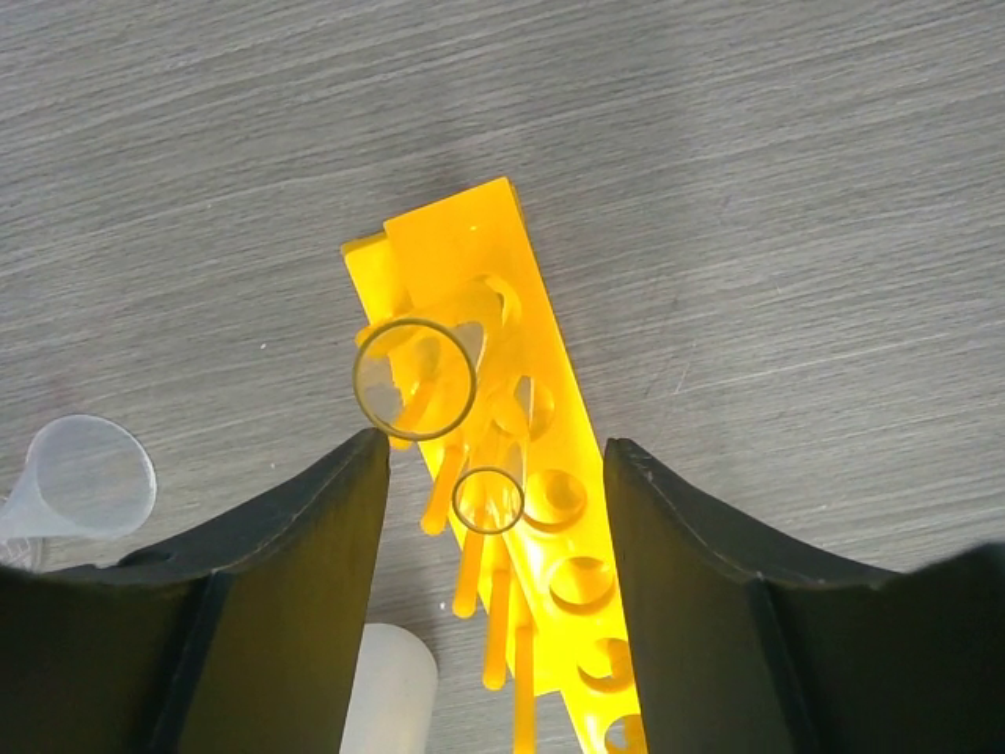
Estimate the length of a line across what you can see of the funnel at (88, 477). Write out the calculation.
Real size: about 6.5 cm
Edge pixels: (21, 476), (155, 478)
Size in the image = sqrt((155 - 21)^2 + (478 - 476)^2) = 134 px
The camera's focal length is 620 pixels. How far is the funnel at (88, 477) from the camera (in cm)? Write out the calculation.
Distance = focal length * real size / size in the image = 620 * 6.5 / 134 = 30.1 cm
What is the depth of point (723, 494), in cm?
29.0
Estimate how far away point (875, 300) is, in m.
0.27
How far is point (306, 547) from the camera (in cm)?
9.0
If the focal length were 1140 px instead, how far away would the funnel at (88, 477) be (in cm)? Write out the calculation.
Distance = focal length * real size / size in the image = 1140 * 6.5 / 134 = 55.3 cm
